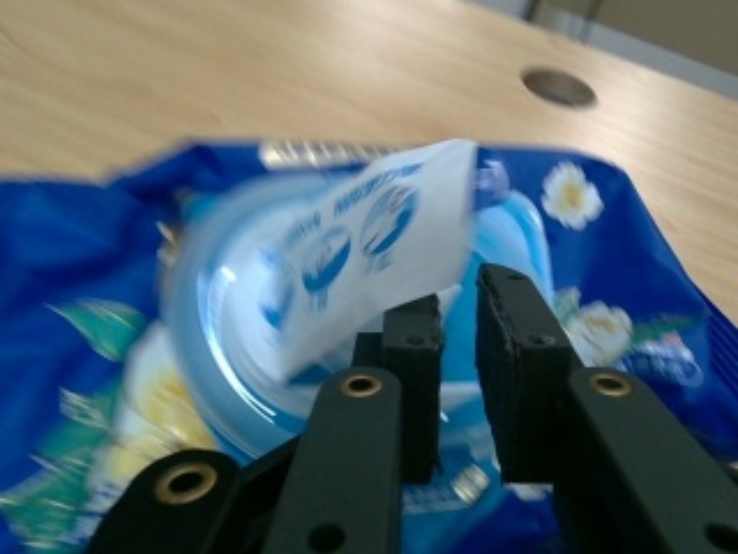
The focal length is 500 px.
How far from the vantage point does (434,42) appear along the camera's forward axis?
1.021 ft

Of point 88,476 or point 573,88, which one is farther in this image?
point 573,88

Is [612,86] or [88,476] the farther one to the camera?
[612,86]

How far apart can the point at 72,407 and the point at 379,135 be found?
0.549 feet

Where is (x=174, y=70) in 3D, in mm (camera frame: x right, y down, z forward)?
(-92, -99, 248)

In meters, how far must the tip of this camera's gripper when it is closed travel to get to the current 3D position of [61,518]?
0.098

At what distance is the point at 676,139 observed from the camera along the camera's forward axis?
283 millimetres

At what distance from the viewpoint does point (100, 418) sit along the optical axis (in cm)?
12.9

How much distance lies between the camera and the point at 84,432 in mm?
127

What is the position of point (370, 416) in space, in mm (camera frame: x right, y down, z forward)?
(0, 17, 63)

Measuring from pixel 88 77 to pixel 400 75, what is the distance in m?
0.151

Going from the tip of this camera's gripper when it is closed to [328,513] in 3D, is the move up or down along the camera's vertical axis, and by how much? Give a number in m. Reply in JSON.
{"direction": "down", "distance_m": 0.016}

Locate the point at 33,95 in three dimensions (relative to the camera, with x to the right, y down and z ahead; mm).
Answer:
(-138, -75, 220)

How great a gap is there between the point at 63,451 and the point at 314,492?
0.328ft

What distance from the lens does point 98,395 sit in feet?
0.431

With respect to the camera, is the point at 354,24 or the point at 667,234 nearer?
the point at 667,234

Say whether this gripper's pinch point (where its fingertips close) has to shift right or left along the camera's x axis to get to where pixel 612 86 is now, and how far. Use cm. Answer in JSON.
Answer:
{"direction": "right", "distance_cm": 14.0}

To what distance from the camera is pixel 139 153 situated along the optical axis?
0.206m

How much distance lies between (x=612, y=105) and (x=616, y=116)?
14 millimetres

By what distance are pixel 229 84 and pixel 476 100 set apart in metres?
0.129

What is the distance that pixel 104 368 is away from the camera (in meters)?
0.135

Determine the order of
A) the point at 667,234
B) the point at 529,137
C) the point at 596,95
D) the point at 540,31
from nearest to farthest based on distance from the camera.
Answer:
the point at 667,234, the point at 529,137, the point at 596,95, the point at 540,31

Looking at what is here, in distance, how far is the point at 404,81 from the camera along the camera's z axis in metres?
0.275

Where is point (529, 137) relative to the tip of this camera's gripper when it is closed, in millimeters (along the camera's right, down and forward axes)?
(66, -80, 148)

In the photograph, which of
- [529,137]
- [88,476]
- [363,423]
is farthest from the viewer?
[529,137]

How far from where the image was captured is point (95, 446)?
0.125m

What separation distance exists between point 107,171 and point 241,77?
0.289 ft
